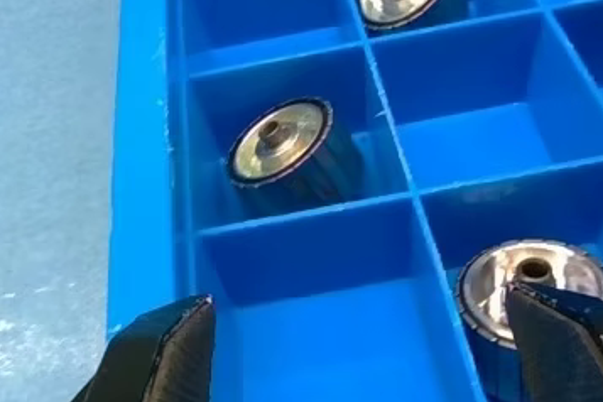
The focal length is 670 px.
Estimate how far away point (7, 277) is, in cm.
23.3
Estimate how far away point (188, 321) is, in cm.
9.2
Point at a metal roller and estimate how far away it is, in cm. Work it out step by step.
Location: (294, 161)
Edges: (229, 168), (353, 143)
Size in pixels = sqrt((353 - 229)^2 + (168 - 143)^2) = 126 px
True size: about 3.6 cm
Depth = focal length * true size / size in pixels = 670 * 3.6 / 126 = 19.1 cm
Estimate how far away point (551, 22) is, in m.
0.19
